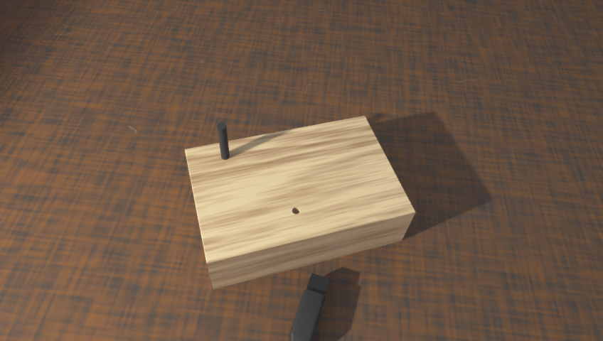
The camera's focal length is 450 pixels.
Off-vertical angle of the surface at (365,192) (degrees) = 90
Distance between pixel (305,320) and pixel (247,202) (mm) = 80
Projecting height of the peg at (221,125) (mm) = 31
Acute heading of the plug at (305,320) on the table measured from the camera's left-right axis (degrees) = 72
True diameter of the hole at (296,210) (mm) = 5
